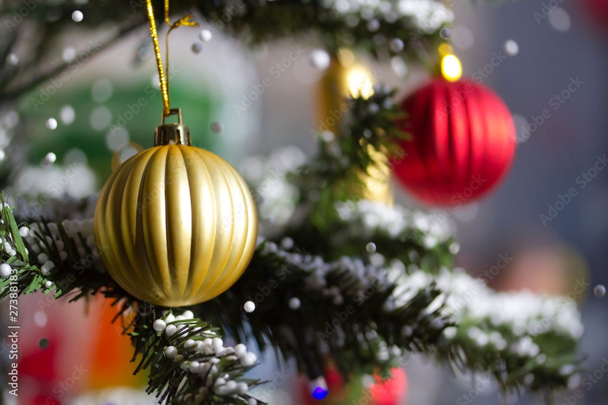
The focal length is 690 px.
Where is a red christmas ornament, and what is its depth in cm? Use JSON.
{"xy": [454, 142], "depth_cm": 32.8}
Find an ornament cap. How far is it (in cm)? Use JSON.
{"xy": [172, 132], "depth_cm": 24.1}
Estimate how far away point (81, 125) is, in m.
0.436
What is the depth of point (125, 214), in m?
0.218
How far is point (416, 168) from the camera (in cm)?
33.6
